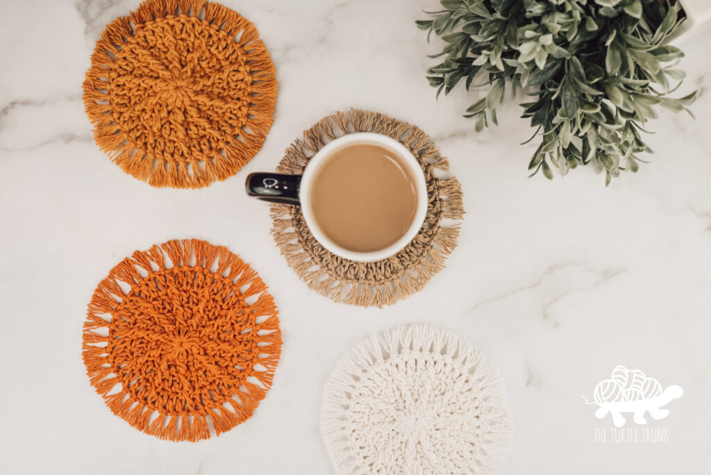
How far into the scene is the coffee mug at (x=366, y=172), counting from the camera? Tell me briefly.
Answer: Maybe 39.9 centimeters.
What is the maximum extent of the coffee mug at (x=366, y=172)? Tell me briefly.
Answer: Around 11.7 centimeters long.
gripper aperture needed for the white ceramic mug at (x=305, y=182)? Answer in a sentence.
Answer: I'd say 7.6 centimeters.
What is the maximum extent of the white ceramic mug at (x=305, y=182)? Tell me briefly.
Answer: Around 11.5 centimeters long.
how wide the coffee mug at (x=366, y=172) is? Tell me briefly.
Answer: About 8.2 centimeters, judging by the image.
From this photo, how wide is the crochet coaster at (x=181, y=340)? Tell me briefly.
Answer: 14.3 centimeters
